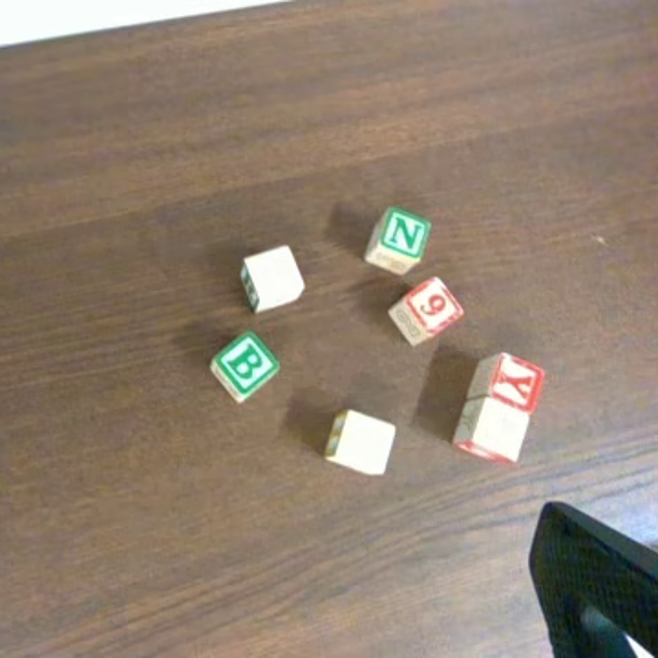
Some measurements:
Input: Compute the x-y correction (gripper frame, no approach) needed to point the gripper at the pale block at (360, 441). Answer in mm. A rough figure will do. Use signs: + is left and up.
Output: -68, -146
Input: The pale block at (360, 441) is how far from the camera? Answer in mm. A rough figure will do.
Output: 358
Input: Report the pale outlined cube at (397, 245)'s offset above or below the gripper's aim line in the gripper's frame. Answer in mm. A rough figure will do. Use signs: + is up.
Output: -51
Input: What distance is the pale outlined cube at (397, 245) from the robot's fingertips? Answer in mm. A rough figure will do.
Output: 327
